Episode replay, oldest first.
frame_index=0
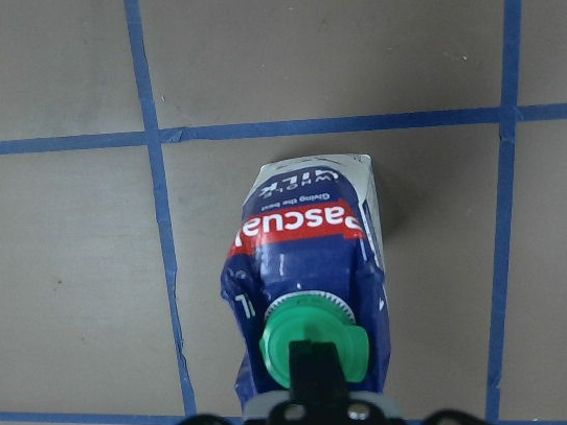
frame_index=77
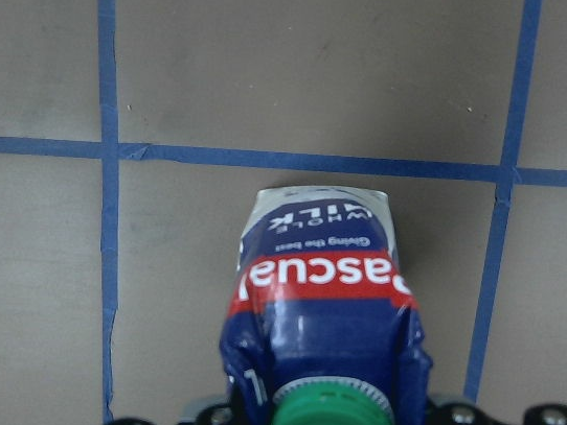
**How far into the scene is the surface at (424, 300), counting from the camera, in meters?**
0.309 m

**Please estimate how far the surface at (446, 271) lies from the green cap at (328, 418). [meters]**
0.211 m

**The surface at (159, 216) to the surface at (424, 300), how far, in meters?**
0.174 m

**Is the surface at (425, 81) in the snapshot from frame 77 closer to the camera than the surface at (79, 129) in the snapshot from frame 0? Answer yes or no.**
yes

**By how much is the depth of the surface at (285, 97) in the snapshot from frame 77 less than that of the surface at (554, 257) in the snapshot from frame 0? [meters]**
0.055 m

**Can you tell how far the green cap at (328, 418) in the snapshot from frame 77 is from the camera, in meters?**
0.114 m

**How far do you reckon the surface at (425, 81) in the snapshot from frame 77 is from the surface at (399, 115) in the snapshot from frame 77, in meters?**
0.024 m

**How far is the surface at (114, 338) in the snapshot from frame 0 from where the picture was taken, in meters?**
0.395 m

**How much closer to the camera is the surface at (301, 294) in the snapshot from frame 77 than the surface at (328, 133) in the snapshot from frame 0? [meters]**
0.187 m

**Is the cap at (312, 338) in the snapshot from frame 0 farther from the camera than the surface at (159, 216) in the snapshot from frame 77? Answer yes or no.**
no

